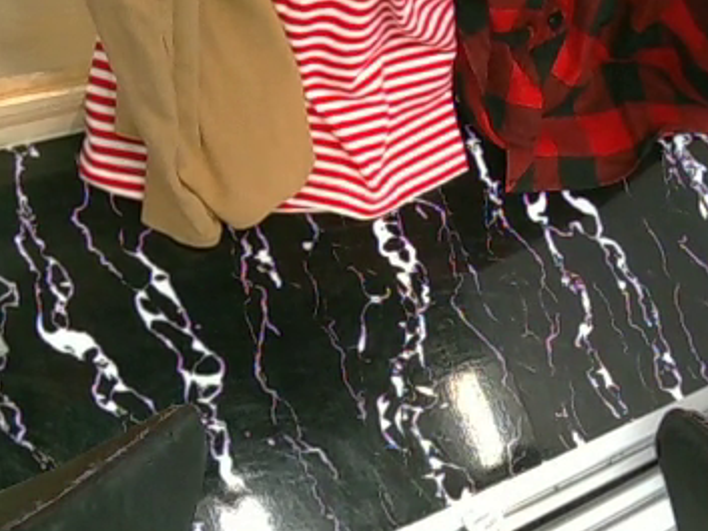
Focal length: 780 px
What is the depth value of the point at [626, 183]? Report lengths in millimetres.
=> Roughly 645 millimetres.
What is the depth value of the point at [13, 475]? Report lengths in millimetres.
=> Roughly 436 millimetres.
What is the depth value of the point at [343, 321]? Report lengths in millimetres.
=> Roughly 525 millimetres.
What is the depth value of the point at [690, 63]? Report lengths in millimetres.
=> Roughly 583 millimetres.
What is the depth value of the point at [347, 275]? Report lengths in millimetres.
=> Roughly 536 millimetres.
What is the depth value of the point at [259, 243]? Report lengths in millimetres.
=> Roughly 524 millimetres.
